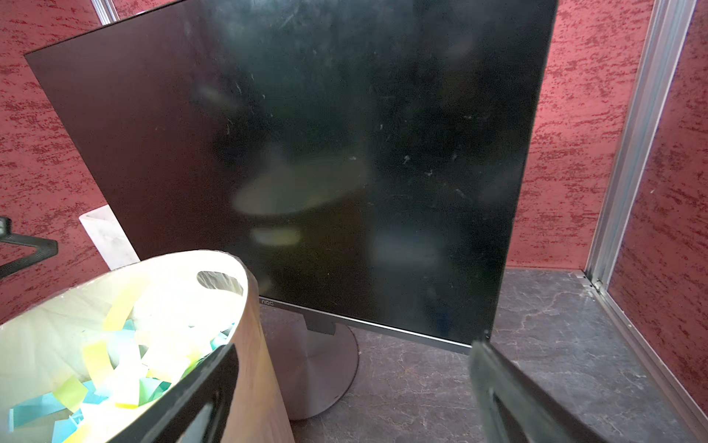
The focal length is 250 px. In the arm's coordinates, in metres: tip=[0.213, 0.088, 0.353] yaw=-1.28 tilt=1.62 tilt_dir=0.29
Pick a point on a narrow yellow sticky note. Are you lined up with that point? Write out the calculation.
Narrow yellow sticky note: pixel (70, 394)
Where the gripper would land, going straight down: below the picture
Gap right in the picture ≈ -0.338 m
Gap up in the picture ≈ 0.105 m
Picture right, in the arm's axes = (cos(yaw), sin(yaw)) = (cos(-1.28), sin(-1.28)) = (0.287, -0.958)
Picture up, in the arm's axes = (-sin(yaw), cos(yaw)) = (0.958, 0.287)
Move = gap right × picture right + gap up × picture up = -0.338 × (0.287, -0.958) + 0.105 × (0.958, 0.287) = (0.004, 0.354) m
Target = tip + move = (0.213, 0.088) + (0.004, 0.354) = (0.217, 0.442) m
Distance to move = √(0.004² + 0.354²) = 0.354 m
Lined up (within 0.02 m)? 0.354 ≥ 0.02, so no
